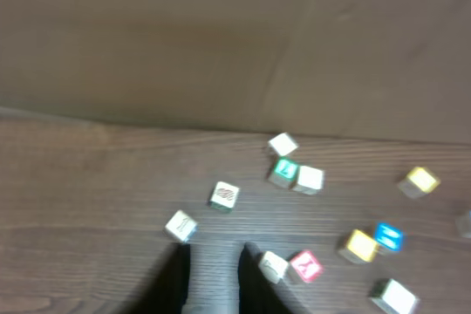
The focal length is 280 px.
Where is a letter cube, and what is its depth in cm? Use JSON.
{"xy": [358, 249], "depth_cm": 36.0}
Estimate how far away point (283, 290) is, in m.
0.364
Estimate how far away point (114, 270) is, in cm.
36.6
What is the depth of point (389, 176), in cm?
44.2
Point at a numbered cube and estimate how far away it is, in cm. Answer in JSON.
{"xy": [226, 191], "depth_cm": 38.7}
